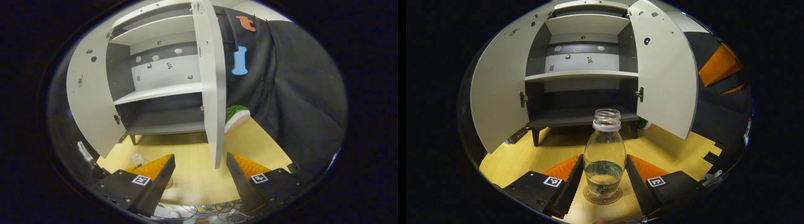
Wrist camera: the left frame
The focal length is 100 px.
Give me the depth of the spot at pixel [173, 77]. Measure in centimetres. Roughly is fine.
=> 61 cm
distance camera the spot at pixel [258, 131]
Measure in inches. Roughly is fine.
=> 23 in
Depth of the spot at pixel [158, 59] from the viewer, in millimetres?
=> 527 mm
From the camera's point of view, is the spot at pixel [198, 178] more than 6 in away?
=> yep
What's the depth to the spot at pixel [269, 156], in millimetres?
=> 389 mm
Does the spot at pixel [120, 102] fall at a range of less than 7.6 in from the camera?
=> nope
